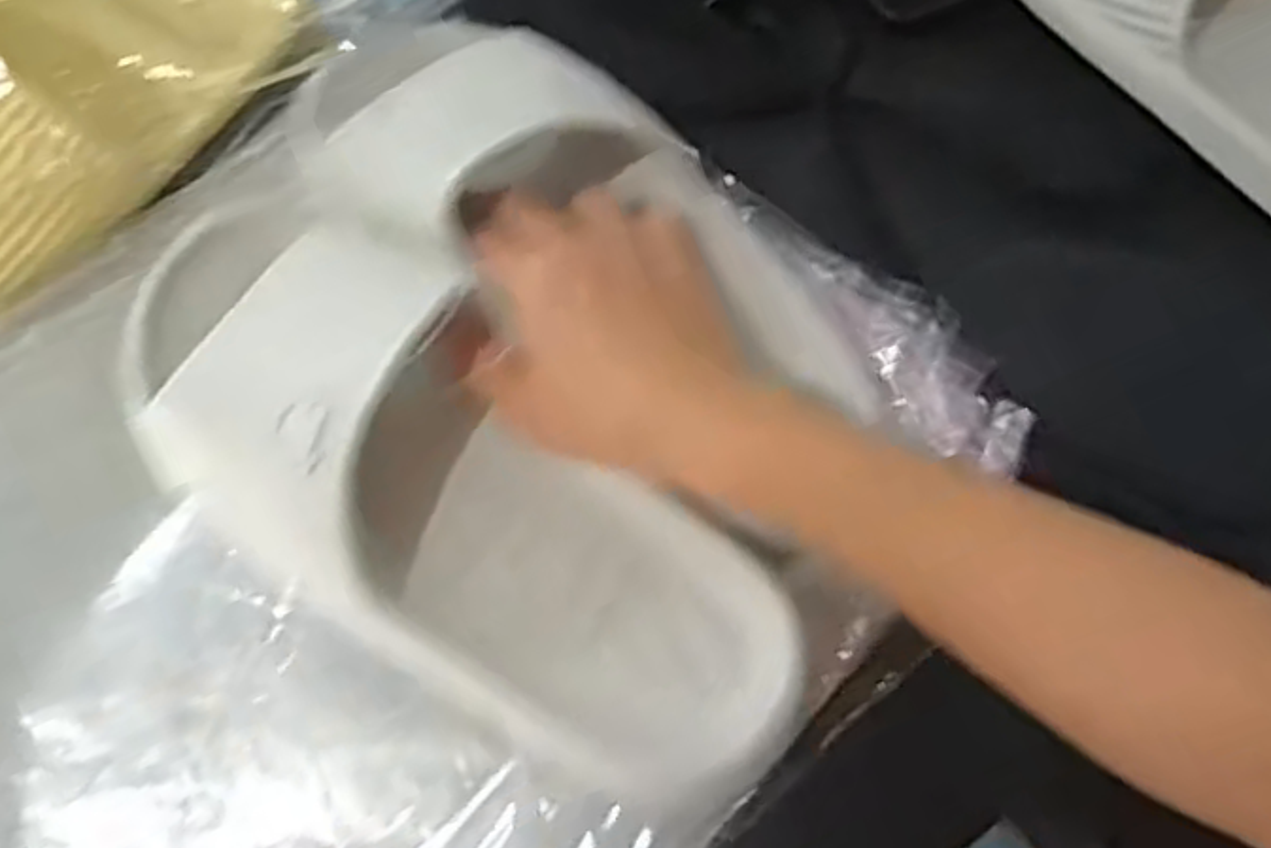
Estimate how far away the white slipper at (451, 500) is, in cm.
39.2
